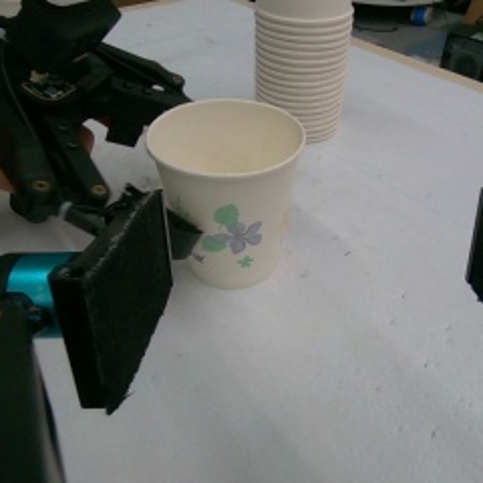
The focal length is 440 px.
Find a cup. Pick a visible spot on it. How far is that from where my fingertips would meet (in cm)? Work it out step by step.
Where the fingertips would meet: pixel (319, 266), depth ≈ 11.2 cm
Cup: pixel (224, 143), depth ≈ 23.6 cm
Ahead = object depth - fingertip depth = 23.6 - 11.2 = 12.4 cm
Right of the fingertips ≈ -4.2 cm
Down from the fingertips ≈ -5.9 cm
Straight-line distance = √(ahead² + right² + down²) = √(12.4² + (-4.2)² + (-5.9)²) = 14.4 cm
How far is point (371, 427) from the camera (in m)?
0.184
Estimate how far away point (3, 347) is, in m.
0.061
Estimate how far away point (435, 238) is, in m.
0.274
